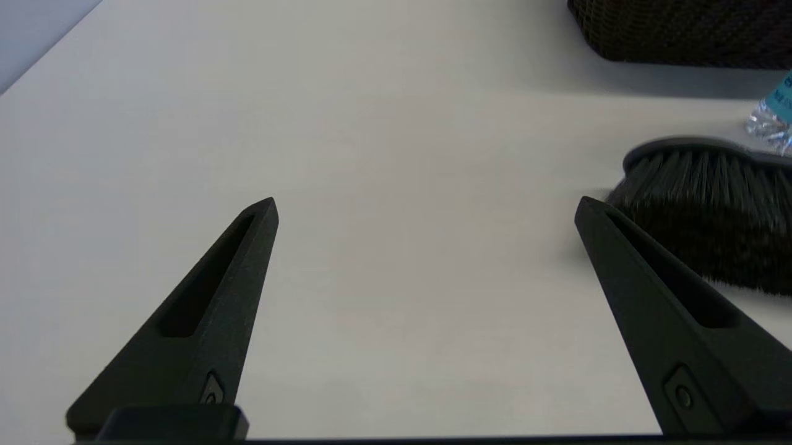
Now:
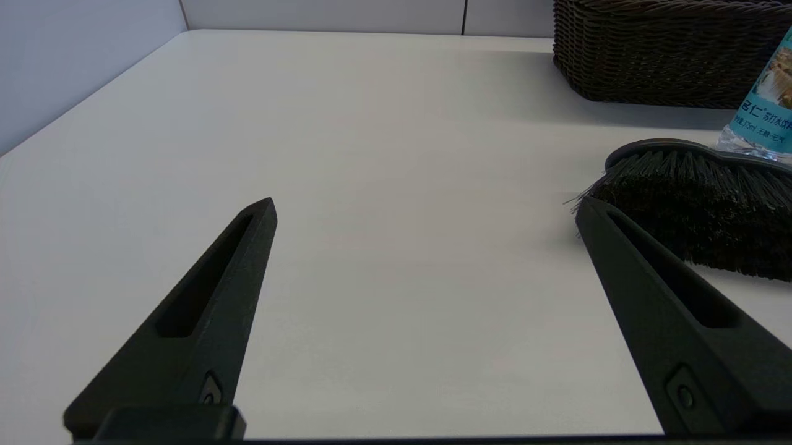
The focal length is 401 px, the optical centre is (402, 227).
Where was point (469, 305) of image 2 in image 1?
[472, 340]
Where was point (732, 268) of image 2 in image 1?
[753, 286]
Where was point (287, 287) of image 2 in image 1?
[277, 323]
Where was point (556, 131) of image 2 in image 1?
[569, 104]
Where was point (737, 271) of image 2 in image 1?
[759, 289]
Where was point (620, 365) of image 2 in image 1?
[629, 411]
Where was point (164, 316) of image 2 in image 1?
on the gripper
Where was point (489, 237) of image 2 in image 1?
[493, 252]
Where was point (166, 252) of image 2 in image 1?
[143, 281]
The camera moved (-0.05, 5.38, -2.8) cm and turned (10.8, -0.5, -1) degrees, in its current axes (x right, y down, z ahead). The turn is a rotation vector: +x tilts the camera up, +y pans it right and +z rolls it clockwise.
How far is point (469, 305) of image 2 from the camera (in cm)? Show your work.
In image 1: (472, 340)
Lens distortion: small
Without the rotation = (472, 340) rotated by (-10.8, 0.5, 1) degrees = (478, 429)
Parallax in y = 429 - 305 = 124 px
Pixels from centre = 429 - 227 = 202 px
Depth = (focal length * move down - pixels from centre * move ahead) / parallax = (401 * 5.38 - 202 * (-2.8)) / 124 = (2157.38 - (-565.6)) / 124 = 2722.98 / 124 = 22.0 cm
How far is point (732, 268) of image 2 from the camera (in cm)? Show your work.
In image 1: (753, 286)
Lens distortion: small
Without the rotation = (753, 286) rotated by (-10.8, 0.5, 1) degrees = (775, 374)
Parallax in y = 374 - 268 = 106 px
Pixels from centre = 374 - 227 = 147 px
Depth = (focal length * move down - pixels from centre * move ahead) / parallax = (401 * 5.38 - 147 * (-2.8)) / 106 = (2157.38 - (-411.6)) / 106 = 2568.98 / 106 = 24.2 cm
